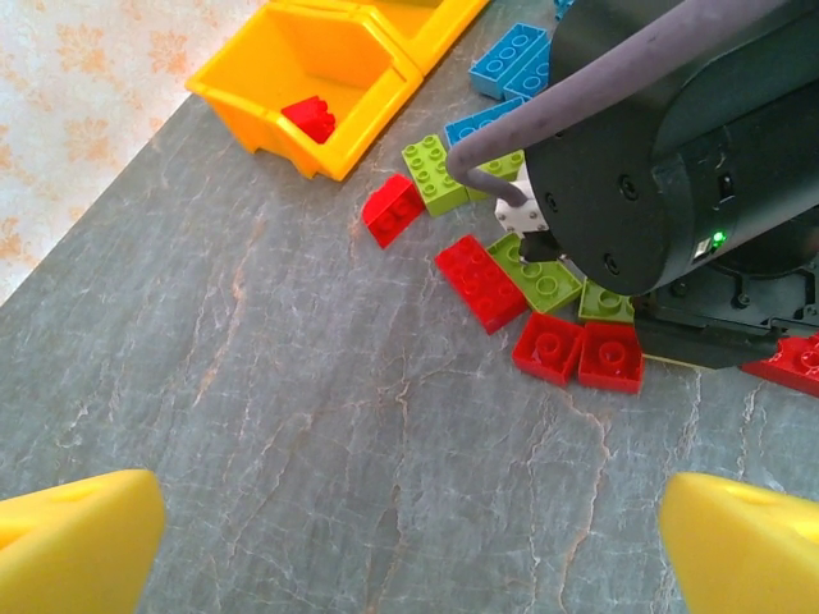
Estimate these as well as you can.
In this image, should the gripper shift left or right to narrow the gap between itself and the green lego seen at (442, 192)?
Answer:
right
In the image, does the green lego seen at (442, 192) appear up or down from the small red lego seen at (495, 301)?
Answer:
up
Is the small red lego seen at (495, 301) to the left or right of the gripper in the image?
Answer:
right
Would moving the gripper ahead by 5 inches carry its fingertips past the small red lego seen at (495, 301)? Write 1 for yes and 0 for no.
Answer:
0
